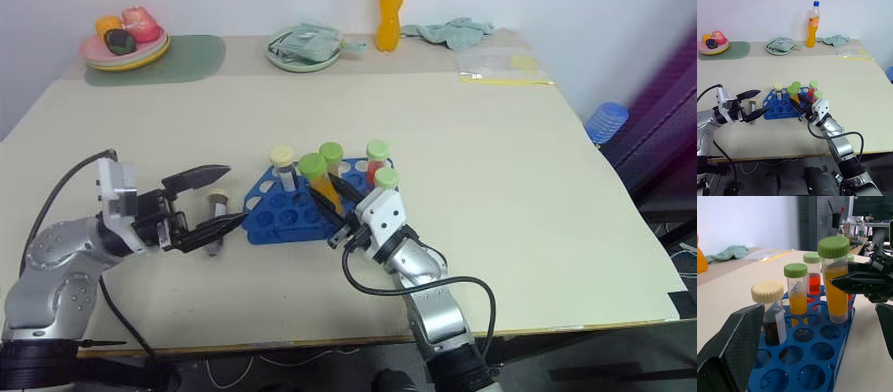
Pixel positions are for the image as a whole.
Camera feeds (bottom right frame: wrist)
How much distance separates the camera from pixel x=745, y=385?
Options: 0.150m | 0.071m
0.071m
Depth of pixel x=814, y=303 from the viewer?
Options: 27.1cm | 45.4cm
27.1cm
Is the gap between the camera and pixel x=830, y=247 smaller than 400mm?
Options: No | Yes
Yes
